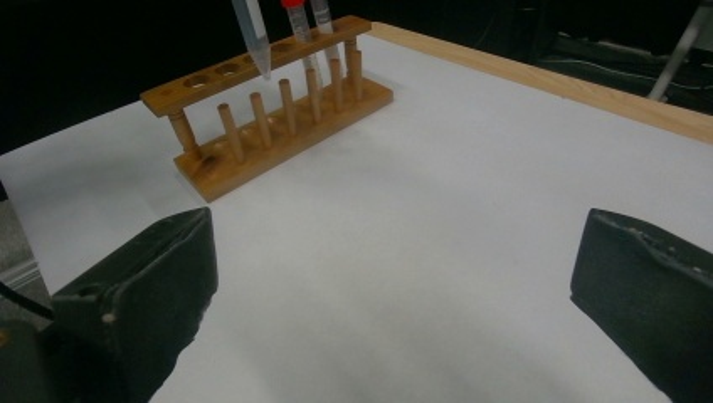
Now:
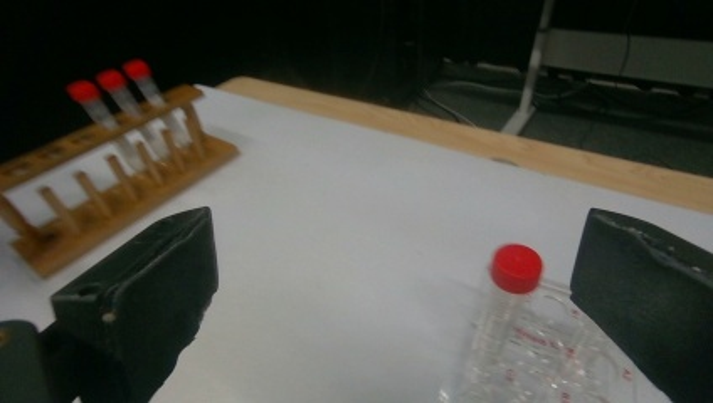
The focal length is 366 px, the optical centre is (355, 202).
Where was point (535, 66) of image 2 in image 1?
[685, 47]
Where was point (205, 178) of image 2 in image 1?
[359, 122]
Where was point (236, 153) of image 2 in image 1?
[390, 99]
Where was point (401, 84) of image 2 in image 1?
[510, 54]
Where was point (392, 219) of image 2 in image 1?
[592, 199]
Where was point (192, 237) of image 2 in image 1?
on the gripper
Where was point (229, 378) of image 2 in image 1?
[424, 348]
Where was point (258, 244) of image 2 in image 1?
[431, 202]
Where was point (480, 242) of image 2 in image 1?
out of view
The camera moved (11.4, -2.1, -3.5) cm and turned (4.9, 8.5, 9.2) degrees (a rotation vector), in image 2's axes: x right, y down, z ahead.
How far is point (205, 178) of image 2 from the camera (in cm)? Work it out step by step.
Same point in image 1: (359, 122)
Lens distortion: small
Corrected for the turn = (359, 122) rotated by (-4.9, -8.5, -9.2) degrees = (295, 158)
Parallax in x = 295 − 205 = 90 px
Pixels from centre = 295 − 355 = -60 px
Depth = (focal length × move right − pixels from centre × move ahead) ÷ parallax = (366 × 11.4 − (-60) × (-3.5)) ÷ 90 = (4172.4 − 210) ÷ 90 = 3962.4 ÷ 90 = 44.0 cm
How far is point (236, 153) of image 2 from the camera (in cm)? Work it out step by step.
Same point in image 1: (390, 99)
Lens distortion: small
Corrected for the turn = (390, 99) rotated by (-4.9, -8.5, -9.2) degrees = (322, 132)
Parallax in x = 322 − 236 = 86 px
Pixels from centre = 322 − 355 = -33 px
Depth = (focal length × move right − pixels from centre × move ahead) ÷ parallax = (366 × 11.4 − (-33) × (-3.5)) ÷ 86 = (4172.4 − 115.5) ÷ 86 = 4056.9 ÷ 86 = 47.2 cm
